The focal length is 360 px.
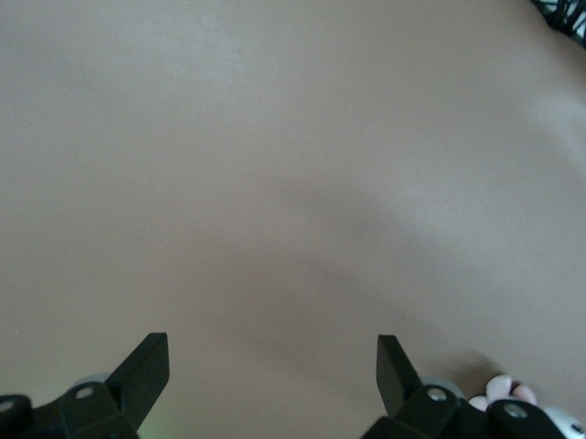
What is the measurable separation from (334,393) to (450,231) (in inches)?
13.52

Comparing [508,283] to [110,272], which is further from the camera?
[508,283]

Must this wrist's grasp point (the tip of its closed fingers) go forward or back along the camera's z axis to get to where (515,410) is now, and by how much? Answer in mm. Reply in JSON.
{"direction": "back", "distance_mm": 69}

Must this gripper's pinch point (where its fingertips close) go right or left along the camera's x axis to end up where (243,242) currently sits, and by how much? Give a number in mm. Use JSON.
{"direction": "left", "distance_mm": 70}

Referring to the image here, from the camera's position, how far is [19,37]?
0.45m

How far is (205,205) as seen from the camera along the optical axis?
1.714 feet

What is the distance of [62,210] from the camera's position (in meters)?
0.51

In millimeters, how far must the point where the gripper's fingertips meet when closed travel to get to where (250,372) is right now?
482

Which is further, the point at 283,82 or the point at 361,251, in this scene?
the point at 361,251

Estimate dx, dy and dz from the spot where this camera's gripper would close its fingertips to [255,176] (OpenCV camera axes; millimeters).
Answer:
(-49, -131, 352)

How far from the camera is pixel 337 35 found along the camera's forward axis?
47.3cm

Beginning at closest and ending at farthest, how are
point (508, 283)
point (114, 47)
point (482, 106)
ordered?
1. point (114, 47)
2. point (482, 106)
3. point (508, 283)

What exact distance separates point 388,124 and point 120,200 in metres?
0.40

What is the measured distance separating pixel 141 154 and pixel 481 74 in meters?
0.49

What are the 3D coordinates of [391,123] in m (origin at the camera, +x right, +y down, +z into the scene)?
(0.137, -0.143, 0.509)

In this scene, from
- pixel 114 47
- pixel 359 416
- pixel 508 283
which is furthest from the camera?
pixel 359 416

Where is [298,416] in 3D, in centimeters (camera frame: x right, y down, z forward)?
(0.4, 34.6, 63.0)

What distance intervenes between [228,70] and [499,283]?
21.16 inches

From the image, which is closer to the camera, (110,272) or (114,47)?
(114,47)

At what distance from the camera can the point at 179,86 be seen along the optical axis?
1.566 feet

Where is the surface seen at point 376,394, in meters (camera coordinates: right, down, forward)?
(0.144, 0.306, 0.629)

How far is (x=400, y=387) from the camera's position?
115mm

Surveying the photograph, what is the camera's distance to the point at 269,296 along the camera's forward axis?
56.7 cm

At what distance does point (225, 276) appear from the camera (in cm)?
55.4

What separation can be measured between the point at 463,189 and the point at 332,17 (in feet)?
1.02

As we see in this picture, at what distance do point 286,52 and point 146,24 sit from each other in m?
0.18

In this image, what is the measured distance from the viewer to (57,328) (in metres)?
0.56
